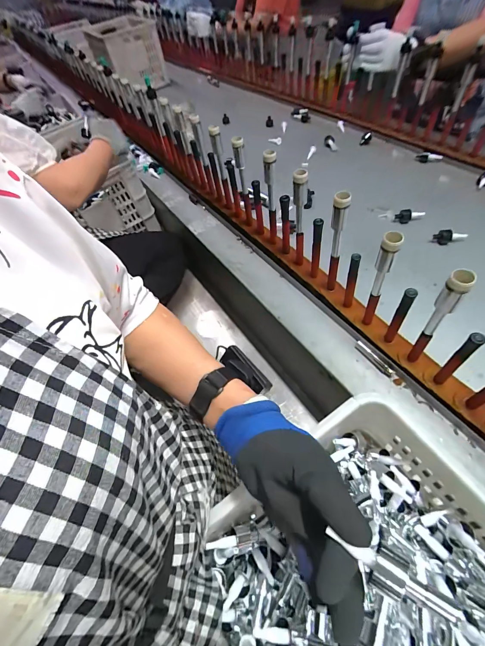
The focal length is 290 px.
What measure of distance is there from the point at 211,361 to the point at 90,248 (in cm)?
17.4

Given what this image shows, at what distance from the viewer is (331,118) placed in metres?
1.23

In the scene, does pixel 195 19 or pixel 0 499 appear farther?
pixel 195 19

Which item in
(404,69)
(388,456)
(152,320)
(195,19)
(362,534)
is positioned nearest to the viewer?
(362,534)

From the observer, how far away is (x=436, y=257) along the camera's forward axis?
72.0cm

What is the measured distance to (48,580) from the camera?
119 millimetres

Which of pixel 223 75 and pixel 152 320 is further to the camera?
pixel 223 75

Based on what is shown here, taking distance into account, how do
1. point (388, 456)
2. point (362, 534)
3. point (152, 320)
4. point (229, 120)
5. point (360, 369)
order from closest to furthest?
point (362, 534) < point (152, 320) < point (388, 456) < point (360, 369) < point (229, 120)

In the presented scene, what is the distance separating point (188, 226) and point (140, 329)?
0.61 m

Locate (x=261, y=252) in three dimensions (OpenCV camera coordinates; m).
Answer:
(0.049, -0.180, 0.747)

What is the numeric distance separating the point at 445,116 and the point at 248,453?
4.623 feet

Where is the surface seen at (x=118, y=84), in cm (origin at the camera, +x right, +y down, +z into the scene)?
(-47.2, -90.5, 111.1)

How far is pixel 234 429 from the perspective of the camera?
0.29 m

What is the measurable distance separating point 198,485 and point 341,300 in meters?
0.44

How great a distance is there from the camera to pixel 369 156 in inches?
41.10

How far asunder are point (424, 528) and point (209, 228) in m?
0.78

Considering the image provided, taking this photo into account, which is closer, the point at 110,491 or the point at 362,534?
the point at 110,491

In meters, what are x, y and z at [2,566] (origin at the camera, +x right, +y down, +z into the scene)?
(-0.089, 0.091, 0.109)

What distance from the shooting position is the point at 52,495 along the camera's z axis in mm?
123

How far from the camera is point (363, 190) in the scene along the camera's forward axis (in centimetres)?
105.5

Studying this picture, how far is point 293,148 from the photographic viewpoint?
1.21 m

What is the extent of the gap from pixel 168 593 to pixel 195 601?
7.7cm

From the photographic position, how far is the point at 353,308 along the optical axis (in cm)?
59.5
